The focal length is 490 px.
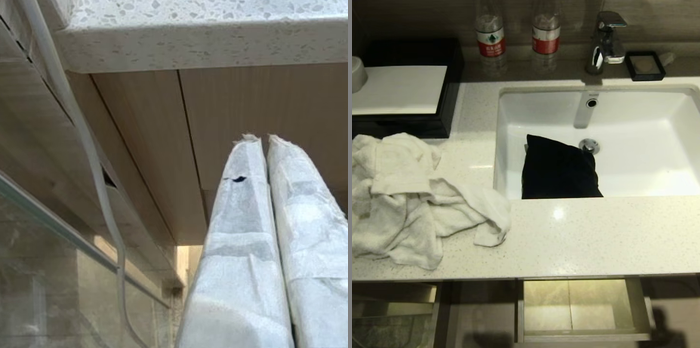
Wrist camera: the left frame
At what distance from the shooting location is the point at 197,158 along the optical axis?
47.3 centimetres

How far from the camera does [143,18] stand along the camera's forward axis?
0.819 ft

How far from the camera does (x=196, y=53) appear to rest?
0.264 meters

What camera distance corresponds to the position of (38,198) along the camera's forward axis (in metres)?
0.333

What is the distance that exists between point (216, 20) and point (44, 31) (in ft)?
0.269

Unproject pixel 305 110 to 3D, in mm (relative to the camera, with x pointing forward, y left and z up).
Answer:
(376, -101, 49)

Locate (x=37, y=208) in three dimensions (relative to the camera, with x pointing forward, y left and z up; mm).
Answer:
(330, 90, -24)

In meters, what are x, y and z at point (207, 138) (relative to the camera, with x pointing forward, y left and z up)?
(0.430, -0.028, 0.030)

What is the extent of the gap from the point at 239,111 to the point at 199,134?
0.172 feet

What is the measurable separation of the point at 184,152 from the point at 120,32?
21.9 centimetres

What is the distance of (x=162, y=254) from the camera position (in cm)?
69.0

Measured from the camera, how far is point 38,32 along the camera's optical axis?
230 millimetres

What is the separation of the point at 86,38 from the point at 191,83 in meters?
0.103

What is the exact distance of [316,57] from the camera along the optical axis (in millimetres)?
264

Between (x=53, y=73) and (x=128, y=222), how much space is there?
27.8cm

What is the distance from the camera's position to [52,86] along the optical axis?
0.262 metres

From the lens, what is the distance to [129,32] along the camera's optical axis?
25.2 centimetres
